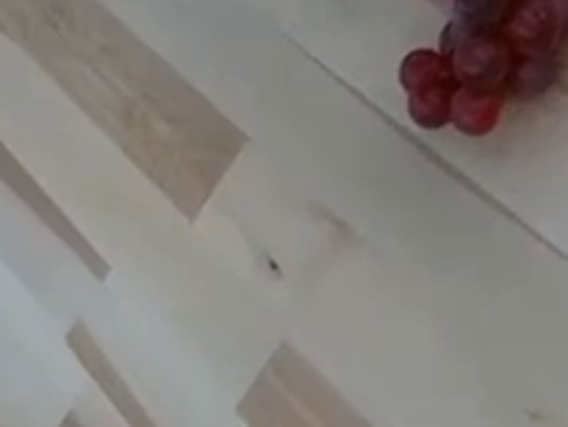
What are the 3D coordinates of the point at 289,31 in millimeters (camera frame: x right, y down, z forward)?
(4, -77, 408)

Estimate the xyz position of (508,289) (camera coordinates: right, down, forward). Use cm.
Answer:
(8.1, 2.7, 31.6)

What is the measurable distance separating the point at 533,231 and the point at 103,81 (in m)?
0.247

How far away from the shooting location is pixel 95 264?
0.451 metres

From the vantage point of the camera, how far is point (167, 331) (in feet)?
1.352

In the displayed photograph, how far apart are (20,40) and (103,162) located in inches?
4.22

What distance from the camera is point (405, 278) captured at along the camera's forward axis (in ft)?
1.127

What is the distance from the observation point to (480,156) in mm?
336

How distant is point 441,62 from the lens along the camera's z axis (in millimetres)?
323

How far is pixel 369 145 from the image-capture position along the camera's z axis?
36.8 cm

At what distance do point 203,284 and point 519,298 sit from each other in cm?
15.0

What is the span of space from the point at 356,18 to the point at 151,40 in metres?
0.119

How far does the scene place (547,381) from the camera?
0.299 metres

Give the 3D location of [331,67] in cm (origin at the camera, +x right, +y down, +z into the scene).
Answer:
(2.1, -6.0, 38.9)

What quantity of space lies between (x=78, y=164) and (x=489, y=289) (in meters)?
0.237

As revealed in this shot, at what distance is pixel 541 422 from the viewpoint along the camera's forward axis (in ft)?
0.974

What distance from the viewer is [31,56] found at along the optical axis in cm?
51.6
